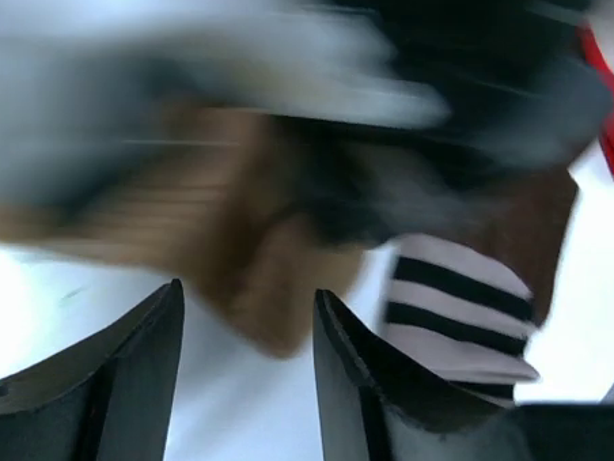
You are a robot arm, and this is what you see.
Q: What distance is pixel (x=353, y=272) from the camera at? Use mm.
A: 218 mm
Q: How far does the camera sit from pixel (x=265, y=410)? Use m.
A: 0.212 m
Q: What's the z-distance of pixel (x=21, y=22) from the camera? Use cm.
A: 5.9 cm
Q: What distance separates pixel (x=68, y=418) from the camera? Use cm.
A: 6.5 cm
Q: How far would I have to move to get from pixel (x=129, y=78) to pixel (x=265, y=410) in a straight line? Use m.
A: 0.172 m
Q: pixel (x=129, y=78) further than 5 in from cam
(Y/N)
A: N
